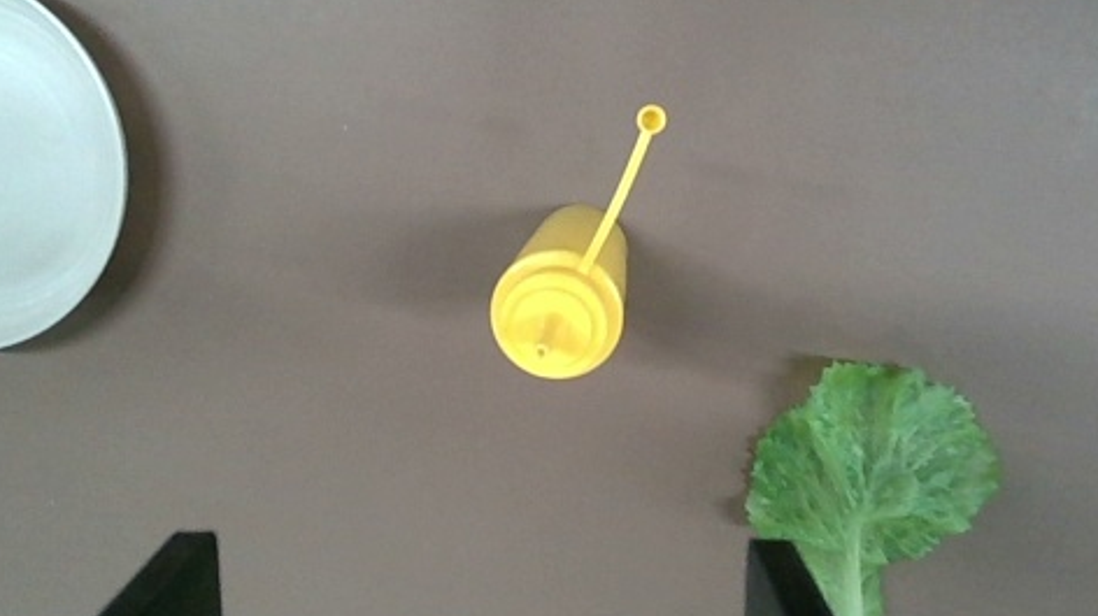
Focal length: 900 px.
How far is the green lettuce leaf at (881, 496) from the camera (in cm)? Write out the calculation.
Real size ≈ 10.1 cm
Opposite edges: (785, 412), (934, 542)
Size in the image = sqrt((934 - 785)^2 + (542 - 412)^2) = 198 px
Distance = focal length * real size / size in the image = 900 * 10.1 / 198 = 45.9 cm
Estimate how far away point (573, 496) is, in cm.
48.0
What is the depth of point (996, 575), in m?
0.467
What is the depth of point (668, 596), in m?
0.484
